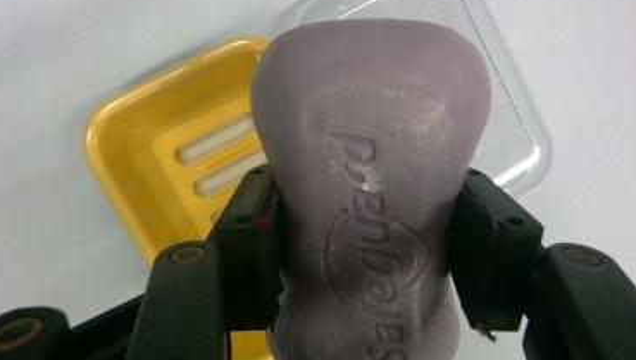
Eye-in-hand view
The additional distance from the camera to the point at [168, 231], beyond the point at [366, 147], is 91 millimeters.
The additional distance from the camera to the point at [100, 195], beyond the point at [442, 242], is 98 millimeters.
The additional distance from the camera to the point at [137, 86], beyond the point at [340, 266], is 66 millimeters.
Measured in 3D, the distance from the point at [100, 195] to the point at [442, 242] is 166 millimeters.
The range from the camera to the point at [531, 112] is 198 millimeters.
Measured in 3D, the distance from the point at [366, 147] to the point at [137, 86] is 113 millimeters.
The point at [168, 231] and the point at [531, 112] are 193 millimeters apart.
